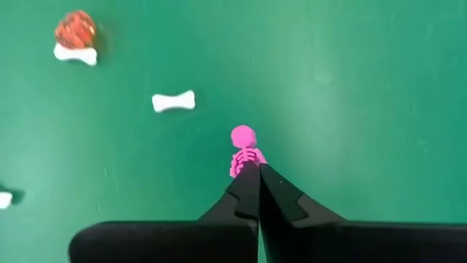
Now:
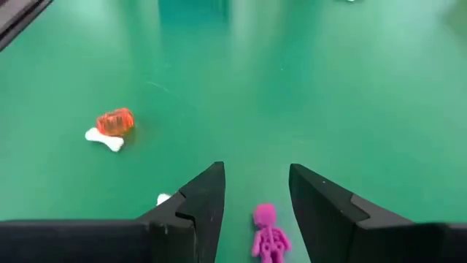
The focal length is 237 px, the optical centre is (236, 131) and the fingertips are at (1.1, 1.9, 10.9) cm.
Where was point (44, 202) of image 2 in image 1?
[58, 135]
